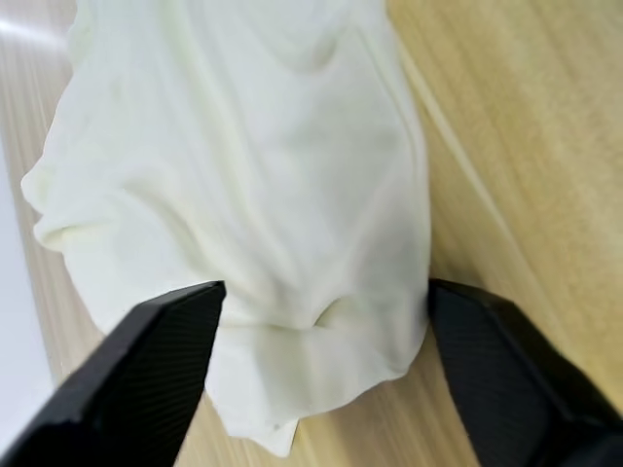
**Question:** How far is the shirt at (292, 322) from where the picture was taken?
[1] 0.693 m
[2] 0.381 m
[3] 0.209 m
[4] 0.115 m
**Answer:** [4] 0.115 m

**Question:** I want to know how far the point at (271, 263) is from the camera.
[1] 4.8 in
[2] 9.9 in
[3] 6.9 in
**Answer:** [1] 4.8 in

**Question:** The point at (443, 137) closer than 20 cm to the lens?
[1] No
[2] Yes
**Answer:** [2] Yes

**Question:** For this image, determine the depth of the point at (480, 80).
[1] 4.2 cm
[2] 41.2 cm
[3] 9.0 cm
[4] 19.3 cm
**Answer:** [3] 9.0 cm

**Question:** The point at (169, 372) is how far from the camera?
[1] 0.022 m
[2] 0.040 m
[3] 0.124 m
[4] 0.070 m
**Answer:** [4] 0.070 m

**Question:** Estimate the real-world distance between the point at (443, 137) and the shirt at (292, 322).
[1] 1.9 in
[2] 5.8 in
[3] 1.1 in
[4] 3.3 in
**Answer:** [4] 3.3 in

